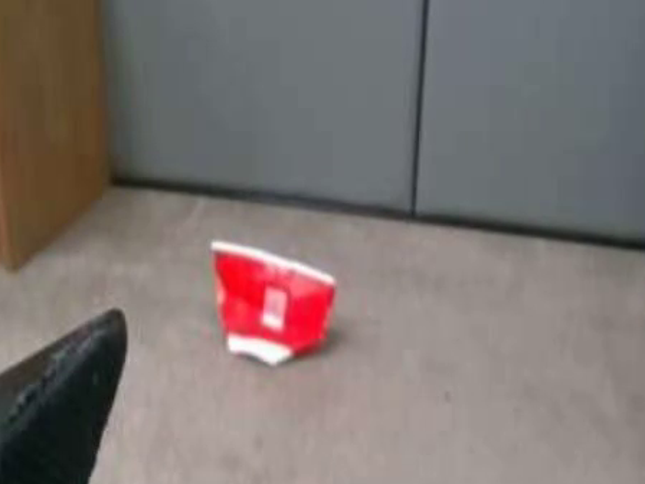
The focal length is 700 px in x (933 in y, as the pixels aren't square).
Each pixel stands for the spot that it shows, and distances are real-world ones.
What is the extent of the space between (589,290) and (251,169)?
629 mm

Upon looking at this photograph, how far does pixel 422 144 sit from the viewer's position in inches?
49.30

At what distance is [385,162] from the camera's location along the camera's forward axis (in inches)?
50.45

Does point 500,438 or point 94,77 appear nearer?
point 500,438

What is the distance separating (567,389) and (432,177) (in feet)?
1.594

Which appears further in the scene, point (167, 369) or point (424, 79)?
point (424, 79)

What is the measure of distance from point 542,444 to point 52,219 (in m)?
0.811

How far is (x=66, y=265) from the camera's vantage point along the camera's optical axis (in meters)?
1.067

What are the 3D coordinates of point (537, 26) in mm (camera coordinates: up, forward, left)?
(264, 1147, -352)

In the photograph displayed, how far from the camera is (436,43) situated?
3.908ft

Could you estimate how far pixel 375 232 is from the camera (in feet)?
3.992

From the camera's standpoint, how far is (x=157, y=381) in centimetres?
84.5

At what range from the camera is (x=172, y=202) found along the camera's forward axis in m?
1.290

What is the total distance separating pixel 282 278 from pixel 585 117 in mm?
587

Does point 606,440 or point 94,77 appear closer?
point 606,440

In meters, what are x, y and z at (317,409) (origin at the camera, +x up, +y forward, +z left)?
(-0.144, 0.804, 0.005)

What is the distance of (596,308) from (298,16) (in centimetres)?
61.0

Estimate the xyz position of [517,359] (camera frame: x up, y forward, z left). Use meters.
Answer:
(-0.114, 0.903, -0.256)

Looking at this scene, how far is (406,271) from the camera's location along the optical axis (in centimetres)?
109.7

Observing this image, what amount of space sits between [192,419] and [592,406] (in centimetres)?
47.0

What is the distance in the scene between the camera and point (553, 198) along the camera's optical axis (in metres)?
1.232
